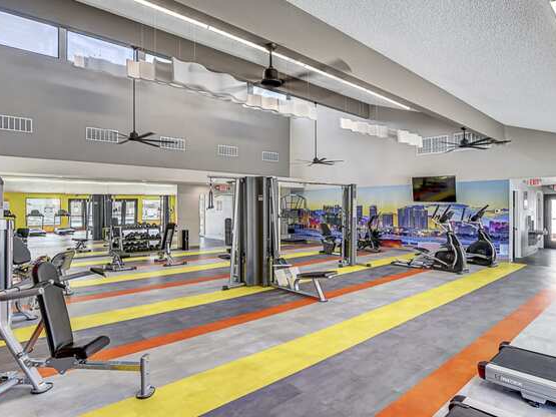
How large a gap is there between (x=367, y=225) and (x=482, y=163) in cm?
416

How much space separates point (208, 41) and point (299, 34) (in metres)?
4.58

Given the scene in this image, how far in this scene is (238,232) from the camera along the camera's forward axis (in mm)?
6785

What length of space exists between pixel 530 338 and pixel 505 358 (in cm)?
123

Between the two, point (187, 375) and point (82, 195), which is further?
point (82, 195)

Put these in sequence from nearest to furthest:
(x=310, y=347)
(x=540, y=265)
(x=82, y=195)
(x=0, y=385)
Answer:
(x=0, y=385) → (x=310, y=347) → (x=540, y=265) → (x=82, y=195)

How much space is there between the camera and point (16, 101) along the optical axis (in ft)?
28.3

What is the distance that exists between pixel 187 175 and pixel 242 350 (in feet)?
27.8

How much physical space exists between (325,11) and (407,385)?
3738mm

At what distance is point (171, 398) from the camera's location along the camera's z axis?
2.81m

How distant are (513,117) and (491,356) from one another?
6.42 meters

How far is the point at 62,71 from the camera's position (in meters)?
9.27

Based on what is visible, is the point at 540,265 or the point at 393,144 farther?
the point at 393,144

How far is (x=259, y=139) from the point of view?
13.2 metres

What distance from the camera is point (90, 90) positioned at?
9672 mm

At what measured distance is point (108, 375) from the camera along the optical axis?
326cm

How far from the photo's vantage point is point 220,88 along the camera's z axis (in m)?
5.88

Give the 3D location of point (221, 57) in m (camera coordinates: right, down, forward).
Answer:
(-1.23, -3.32, 7.65)

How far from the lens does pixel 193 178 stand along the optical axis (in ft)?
37.6

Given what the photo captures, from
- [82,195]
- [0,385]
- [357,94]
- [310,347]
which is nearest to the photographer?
[0,385]

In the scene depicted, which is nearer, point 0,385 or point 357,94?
point 0,385

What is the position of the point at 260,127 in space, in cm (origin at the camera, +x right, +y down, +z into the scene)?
(-65, -309, 1329)

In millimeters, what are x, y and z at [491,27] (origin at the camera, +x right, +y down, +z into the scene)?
(2049, -1736, 3283)
